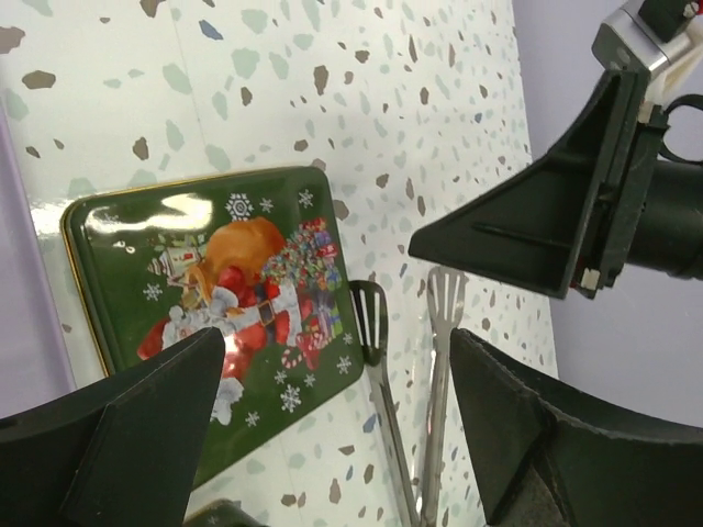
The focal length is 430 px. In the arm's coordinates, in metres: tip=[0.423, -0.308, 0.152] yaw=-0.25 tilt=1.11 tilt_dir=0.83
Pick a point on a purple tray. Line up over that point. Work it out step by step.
Purple tray: at (35, 367)
Going straight down, the gripper lands at: (186, 320)
Offset right in the image ~ -0.065 m
Offset up in the image ~ -0.020 m
Image right, in the arm's axes = (cos(yaw), sin(yaw)) = (cos(-0.25), sin(-0.25)) = (0.969, -0.247)
Image up, in the arm's axes = (-sin(yaw), cos(yaw)) = (0.247, 0.969)
Move = offset right * image right + offset up * image up = -0.065 * (0.969, -0.247) + (-0.020) * (0.247, 0.969) = (-0.068, -0.003) m
New position = tip + move = (0.423, -0.308) + (-0.068, -0.003) = (0.355, -0.311) m
Distance to move = sqrt((-0.068)**2 + (-0.003)**2) = 0.068 m
Lined up already (within 0.02 m)? 0.068 >= 0.02, so no
